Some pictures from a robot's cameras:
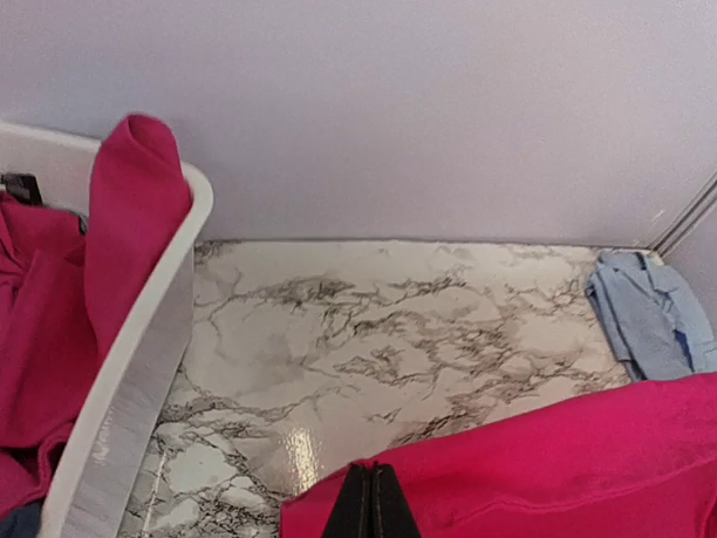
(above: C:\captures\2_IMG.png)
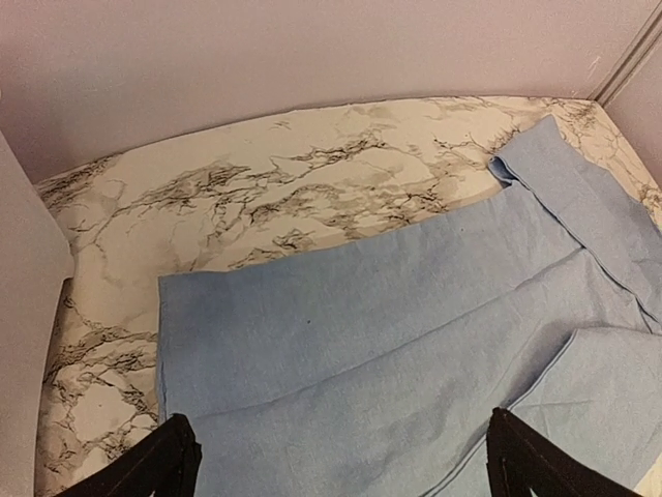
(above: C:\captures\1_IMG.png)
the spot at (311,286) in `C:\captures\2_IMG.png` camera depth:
0.419 m
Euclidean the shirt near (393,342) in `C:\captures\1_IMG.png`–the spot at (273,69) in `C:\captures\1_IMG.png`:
0.267 m
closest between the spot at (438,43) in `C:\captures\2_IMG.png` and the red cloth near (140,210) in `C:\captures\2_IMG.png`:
the red cloth near (140,210) in `C:\captures\2_IMG.png`
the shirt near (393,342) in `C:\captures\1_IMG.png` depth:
0.255 m
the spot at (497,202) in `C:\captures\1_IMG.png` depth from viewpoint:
0.330 m
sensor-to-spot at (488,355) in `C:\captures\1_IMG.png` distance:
0.258 m
